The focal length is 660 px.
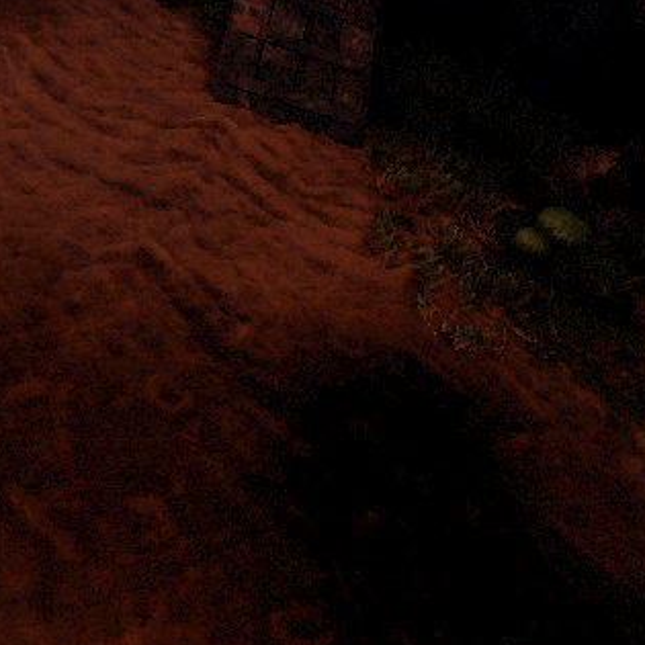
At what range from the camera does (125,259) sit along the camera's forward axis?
301 cm

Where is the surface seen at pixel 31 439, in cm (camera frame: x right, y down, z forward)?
(-104, 41, 225)

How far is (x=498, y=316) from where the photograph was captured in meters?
3.83

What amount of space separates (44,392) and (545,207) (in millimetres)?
3700

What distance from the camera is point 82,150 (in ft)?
11.3

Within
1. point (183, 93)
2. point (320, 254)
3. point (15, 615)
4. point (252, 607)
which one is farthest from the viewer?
point (183, 93)

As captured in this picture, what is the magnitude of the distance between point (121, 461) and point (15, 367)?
56 cm

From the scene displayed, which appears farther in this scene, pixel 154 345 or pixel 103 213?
pixel 103 213

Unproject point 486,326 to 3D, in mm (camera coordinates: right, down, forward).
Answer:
(875, 16, 3708)

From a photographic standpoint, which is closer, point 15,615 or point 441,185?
point 15,615

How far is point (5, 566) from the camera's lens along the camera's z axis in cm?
194

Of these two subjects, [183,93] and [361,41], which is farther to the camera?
[361,41]

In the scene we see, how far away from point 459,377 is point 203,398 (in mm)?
1342

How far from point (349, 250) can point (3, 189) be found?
1.85m

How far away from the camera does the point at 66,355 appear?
8.29 ft

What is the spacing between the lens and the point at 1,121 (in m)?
3.33

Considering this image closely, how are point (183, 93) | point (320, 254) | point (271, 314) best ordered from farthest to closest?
point (183, 93)
point (320, 254)
point (271, 314)

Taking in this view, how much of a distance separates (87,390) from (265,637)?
1.10 meters

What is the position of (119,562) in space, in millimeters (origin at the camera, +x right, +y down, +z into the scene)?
(-666, 777, 2088)

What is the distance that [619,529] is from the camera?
307 centimetres

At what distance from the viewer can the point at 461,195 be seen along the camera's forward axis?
4394mm

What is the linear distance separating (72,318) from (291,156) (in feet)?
6.53

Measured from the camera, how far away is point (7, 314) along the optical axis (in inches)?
101
